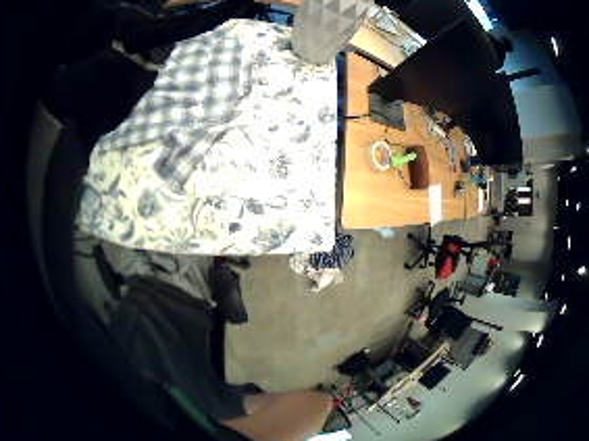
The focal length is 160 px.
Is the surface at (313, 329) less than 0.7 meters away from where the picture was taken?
No
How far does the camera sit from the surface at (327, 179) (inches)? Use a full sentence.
Looking through the camera, the surface at (327, 179) is about 18.8 inches away.
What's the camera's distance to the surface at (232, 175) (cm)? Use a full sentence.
The surface at (232, 175) lies at roughly 38.6 centimeters from the camera.
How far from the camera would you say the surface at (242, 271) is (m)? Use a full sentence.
The surface at (242, 271) lies at roughly 1.305 meters from the camera.
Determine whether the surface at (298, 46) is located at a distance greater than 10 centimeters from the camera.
Yes
